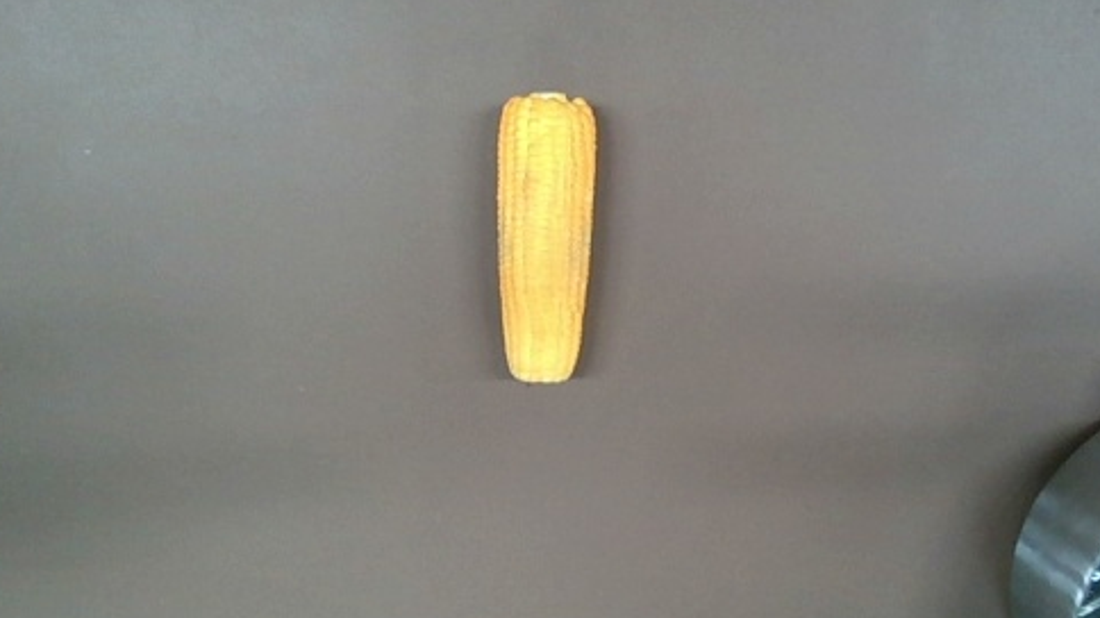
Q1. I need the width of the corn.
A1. The physical width of the corn comes out to 4.8 cm.

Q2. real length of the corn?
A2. The overall length of the corn works out to 15.3 cm.

